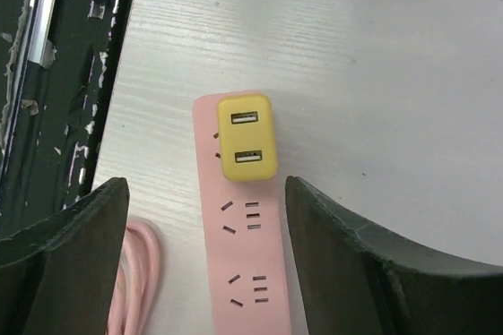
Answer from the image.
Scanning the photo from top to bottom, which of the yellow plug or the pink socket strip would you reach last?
The pink socket strip
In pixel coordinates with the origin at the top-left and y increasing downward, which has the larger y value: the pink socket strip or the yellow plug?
The pink socket strip
